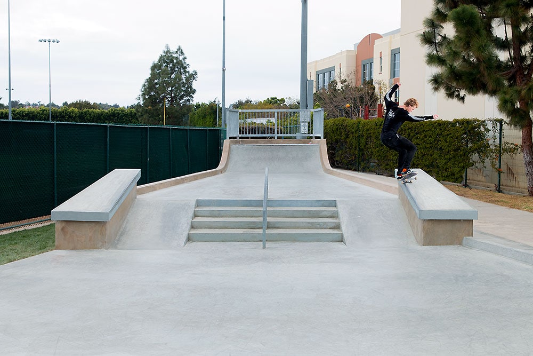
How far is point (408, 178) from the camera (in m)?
9.76
